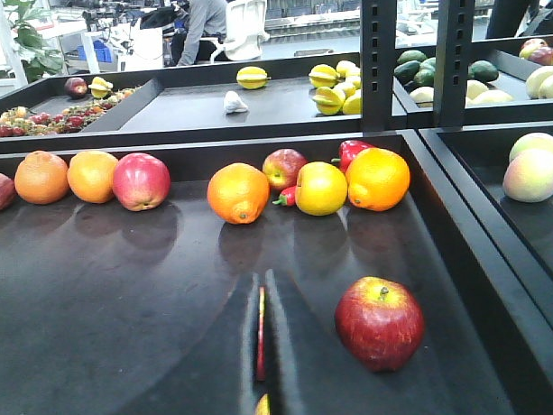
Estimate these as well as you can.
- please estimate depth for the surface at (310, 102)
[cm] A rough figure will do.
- 128 cm
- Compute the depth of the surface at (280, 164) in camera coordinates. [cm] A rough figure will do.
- 74 cm
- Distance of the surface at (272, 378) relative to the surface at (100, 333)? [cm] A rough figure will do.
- 47 cm
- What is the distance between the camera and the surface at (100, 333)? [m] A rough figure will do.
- 0.51 m
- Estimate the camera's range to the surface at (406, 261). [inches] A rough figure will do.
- 23 in
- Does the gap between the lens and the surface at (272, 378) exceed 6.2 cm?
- Yes
